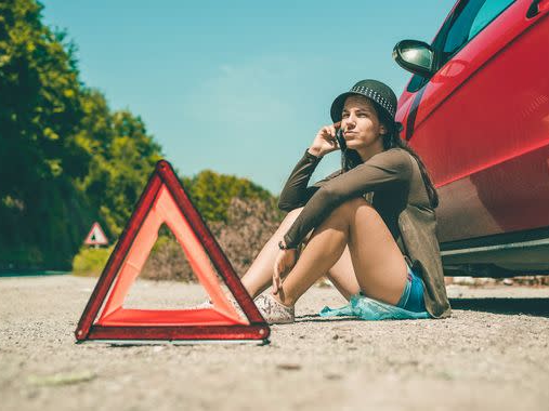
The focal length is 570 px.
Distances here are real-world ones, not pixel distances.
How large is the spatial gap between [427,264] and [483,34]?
135cm

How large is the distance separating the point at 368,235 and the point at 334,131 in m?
0.79

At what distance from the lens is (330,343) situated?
8.03ft

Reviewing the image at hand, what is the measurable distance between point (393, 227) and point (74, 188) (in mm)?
35436

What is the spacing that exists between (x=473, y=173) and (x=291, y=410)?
7.46 feet

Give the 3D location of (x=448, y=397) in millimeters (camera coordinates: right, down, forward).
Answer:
(457, 504, 1468)

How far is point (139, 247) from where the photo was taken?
95.9 inches

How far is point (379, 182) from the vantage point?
298cm

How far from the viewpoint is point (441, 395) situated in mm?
1491

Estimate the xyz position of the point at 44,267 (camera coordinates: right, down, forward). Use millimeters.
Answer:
(-10249, 2785, 25816)

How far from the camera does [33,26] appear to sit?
970 inches

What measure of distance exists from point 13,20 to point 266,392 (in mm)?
22353

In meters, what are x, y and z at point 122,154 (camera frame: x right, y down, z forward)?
(-11.44, -3.89, 43.40)

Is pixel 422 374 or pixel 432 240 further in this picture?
pixel 432 240

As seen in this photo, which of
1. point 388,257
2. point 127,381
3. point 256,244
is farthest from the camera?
point 256,244

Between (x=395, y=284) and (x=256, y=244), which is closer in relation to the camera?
(x=395, y=284)

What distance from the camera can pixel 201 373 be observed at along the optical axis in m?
1.82

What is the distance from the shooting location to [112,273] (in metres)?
2.39

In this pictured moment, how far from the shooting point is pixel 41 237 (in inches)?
1053

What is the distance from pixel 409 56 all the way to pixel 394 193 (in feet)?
3.19

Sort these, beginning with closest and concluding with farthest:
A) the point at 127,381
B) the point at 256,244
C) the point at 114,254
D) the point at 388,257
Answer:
the point at 127,381 < the point at 114,254 < the point at 388,257 < the point at 256,244

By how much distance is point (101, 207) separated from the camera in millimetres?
42644

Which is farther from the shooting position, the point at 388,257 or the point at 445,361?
the point at 388,257
